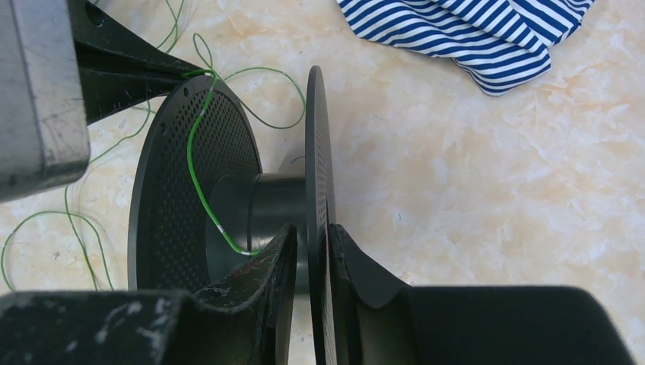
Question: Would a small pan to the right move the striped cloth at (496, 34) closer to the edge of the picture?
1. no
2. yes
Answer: 1

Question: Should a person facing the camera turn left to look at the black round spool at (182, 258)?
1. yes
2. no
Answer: 2

